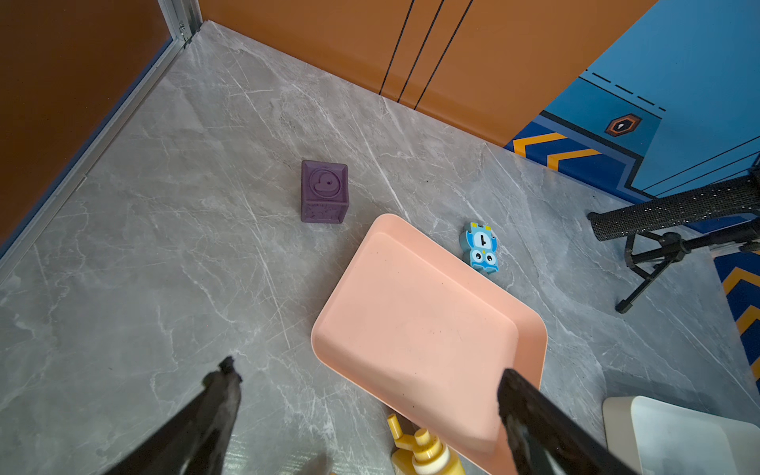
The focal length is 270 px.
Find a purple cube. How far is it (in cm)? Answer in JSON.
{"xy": [323, 177], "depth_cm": 32.0}
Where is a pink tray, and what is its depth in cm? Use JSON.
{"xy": [420, 330], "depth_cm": 34.2}
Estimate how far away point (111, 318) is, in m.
0.26
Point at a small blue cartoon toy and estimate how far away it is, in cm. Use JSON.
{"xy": [476, 240], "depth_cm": 39.6}
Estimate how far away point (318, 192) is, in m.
0.31
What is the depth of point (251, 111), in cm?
38.5
